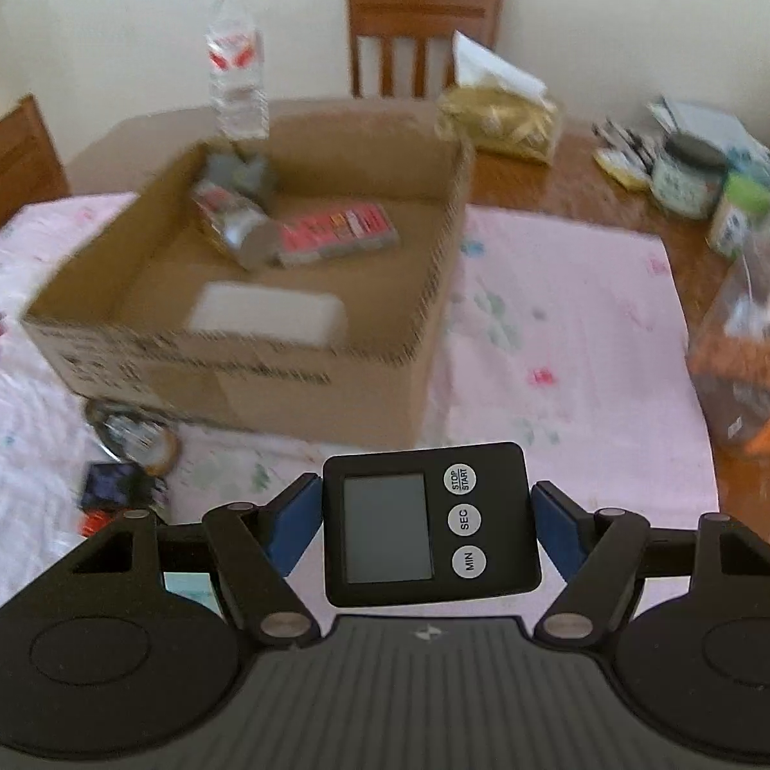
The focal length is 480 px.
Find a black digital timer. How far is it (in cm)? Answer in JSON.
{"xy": [438, 524], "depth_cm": 13.0}
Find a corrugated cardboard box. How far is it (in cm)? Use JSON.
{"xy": [135, 313], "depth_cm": 30.0}
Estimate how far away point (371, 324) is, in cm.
29.3
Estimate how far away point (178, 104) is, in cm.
120.7
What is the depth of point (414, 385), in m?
0.210
